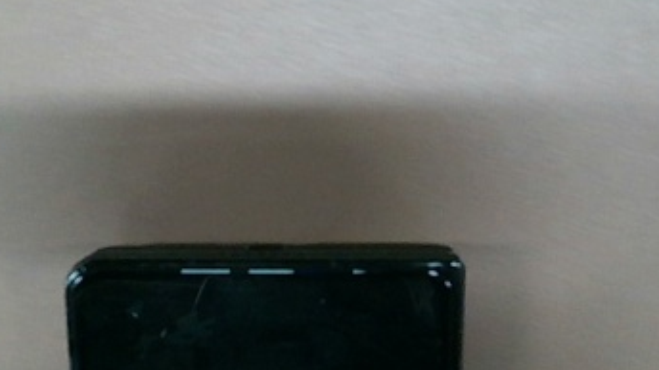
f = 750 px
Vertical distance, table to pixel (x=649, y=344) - 0.0 in
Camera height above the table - 5.4 in
